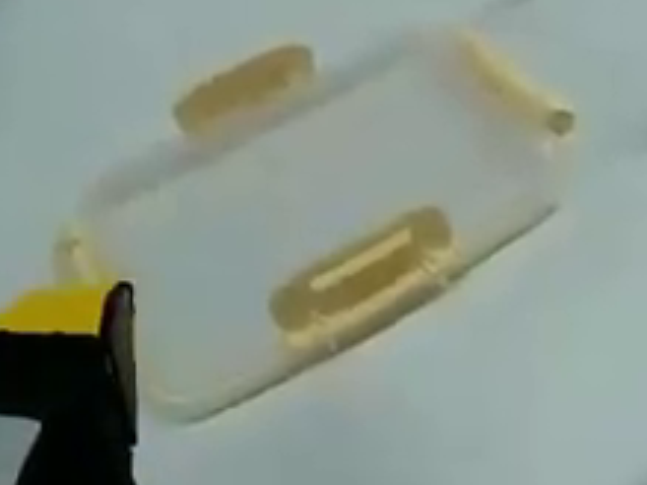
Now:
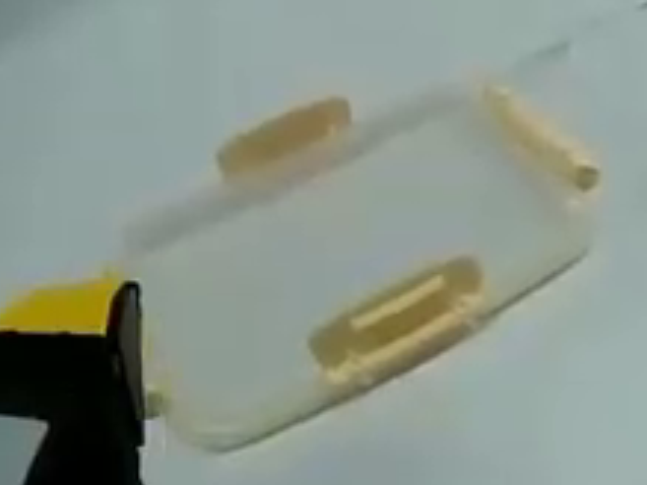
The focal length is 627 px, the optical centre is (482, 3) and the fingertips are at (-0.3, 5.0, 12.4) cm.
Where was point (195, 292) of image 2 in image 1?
[153, 254]
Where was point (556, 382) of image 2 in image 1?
[533, 343]
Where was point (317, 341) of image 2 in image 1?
[277, 303]
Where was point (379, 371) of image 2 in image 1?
[346, 334]
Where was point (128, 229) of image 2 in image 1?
[88, 189]
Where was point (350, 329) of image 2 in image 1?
[310, 289]
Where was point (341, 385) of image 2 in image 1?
[306, 350]
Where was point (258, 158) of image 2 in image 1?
[215, 109]
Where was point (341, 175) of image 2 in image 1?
[302, 126]
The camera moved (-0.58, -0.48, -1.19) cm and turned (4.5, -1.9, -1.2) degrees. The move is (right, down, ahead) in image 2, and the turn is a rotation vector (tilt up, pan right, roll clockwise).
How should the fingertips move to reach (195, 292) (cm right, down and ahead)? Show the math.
In image 1: (153, 254)
Lens distortion: too large to triangulate
Estimated depth ≈ 20.9 cm
Right of the camera ≈ -11.3 cm
Down from the camera ≈ 11.4 cm
Offset = (right, down, depth) − fingertips = (-11.3, 11.4, 20.9) − (-0.3, 5.0, 12.4) = (-11.0, 6.4, 8.5) cm
Between the fingers? no
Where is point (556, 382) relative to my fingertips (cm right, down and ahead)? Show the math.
In image 1: (533, 343)
Lens distortion: too large to triangulate
Estimated depth ≈ 17.9 cm
Right of the camera ≈ 2.5 cm
Down from the camera ≈ 12.6 cm
Offset = (right, down, depth) − fingertips = (2.5, 12.6, 17.9) − (-0.3, 5.0, 12.4) = (2.8, 7.6, 5.5) cm
Between the fingers? no
